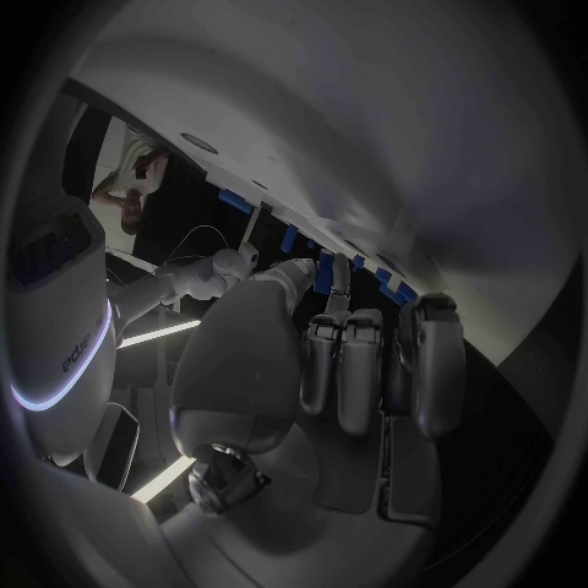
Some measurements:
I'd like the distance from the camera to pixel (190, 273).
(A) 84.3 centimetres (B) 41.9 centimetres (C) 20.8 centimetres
B
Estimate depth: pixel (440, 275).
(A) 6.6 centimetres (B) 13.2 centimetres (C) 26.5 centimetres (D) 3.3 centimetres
A
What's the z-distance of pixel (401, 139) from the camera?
2.2 centimetres
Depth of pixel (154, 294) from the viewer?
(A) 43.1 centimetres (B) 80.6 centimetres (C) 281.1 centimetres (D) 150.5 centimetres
A
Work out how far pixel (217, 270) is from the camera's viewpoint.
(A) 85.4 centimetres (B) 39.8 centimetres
B
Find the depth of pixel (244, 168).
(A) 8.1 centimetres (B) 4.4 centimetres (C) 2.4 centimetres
A
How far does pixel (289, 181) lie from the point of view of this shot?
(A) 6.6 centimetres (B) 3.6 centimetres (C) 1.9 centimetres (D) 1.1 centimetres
A
